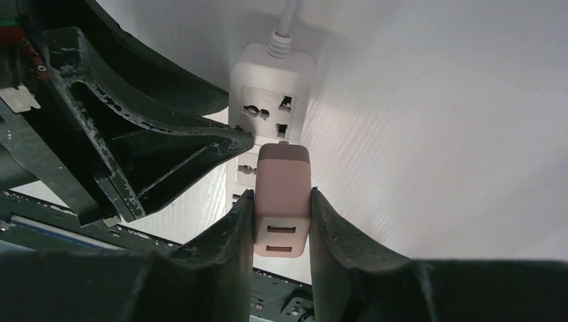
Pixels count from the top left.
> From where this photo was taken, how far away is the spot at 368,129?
Maybe 212 mm.
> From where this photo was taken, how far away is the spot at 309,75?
Maybe 167 mm.
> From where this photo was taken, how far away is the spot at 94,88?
Maybe 93 mm.
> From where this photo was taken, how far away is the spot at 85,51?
Maybe 89 mm.
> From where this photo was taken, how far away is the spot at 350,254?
Maybe 71 mm.
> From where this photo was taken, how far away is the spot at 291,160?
Maybe 143 mm.
